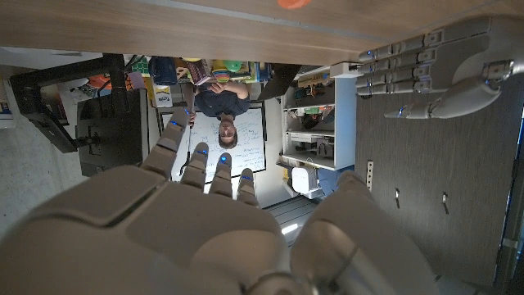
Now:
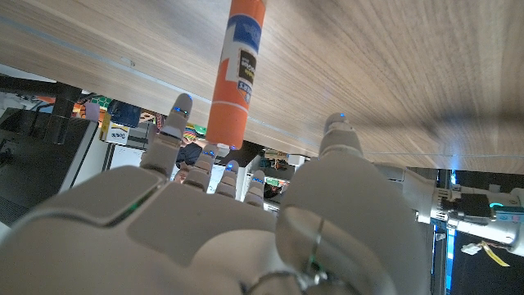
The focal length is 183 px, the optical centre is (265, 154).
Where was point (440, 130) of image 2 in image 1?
out of view
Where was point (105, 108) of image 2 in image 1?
[146, 74]
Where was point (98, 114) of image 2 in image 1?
[143, 81]
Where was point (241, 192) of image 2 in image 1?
[281, 130]
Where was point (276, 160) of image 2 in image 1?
[311, 86]
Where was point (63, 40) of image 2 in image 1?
out of view
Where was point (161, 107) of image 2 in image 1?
[193, 47]
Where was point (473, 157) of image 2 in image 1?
out of view
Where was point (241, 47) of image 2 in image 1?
out of view
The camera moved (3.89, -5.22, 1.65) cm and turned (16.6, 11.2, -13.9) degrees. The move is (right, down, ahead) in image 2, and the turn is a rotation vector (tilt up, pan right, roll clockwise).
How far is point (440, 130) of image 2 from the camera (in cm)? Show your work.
Same point in image 1: out of view, so can't triangulate
Estimated depth ≈ 30.1 cm
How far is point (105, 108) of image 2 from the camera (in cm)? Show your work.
Same point in image 1: (146, 74)
Lens distortion: small, but non-square pixels can throw off triangulation
Estimated depth ≈ 68.3 cm
